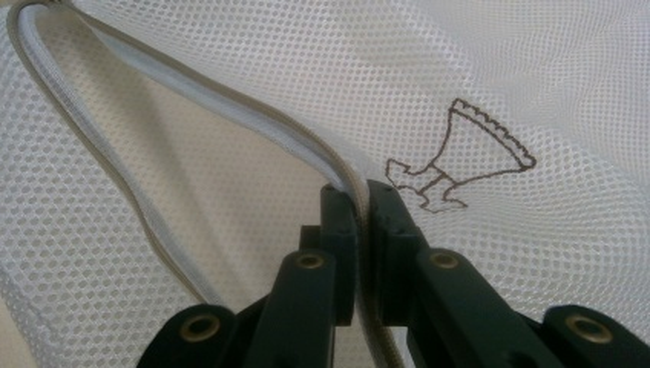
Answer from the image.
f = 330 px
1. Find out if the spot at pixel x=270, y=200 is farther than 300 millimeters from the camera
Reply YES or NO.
NO
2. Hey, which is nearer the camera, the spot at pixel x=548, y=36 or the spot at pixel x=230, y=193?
Going with the spot at pixel x=230, y=193.
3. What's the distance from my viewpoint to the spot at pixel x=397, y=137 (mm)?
Depth: 203 millimeters.
